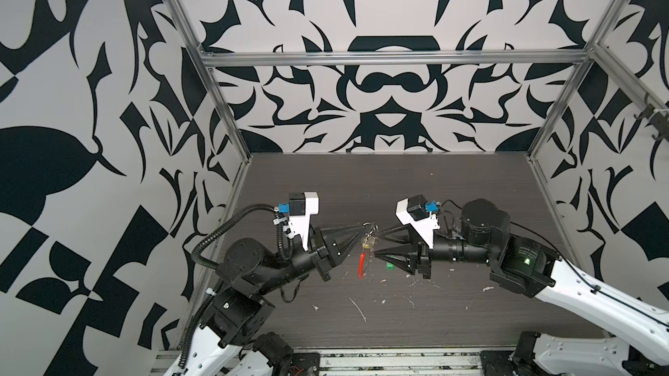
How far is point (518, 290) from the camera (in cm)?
46.3
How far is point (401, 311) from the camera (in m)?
0.847
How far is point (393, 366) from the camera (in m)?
0.762
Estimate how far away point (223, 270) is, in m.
0.431
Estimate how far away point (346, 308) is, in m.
0.857
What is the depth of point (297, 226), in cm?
49.6
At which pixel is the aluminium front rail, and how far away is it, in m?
(371, 366), 0.761 m
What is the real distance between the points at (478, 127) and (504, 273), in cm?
84.4
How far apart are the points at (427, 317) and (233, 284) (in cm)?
58.1
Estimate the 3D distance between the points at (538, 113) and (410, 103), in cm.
48.7
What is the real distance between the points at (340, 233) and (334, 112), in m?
0.711
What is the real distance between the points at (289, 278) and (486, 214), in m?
0.333
